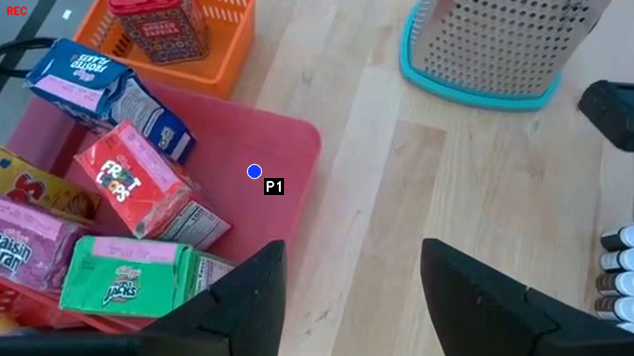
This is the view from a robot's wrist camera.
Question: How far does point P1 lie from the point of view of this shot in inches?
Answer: From the lens, point P1 is about 14.2 in away.

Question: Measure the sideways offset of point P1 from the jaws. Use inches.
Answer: The lateral offset of point P1 from the gripper fingertips is 2.7 in to the left.

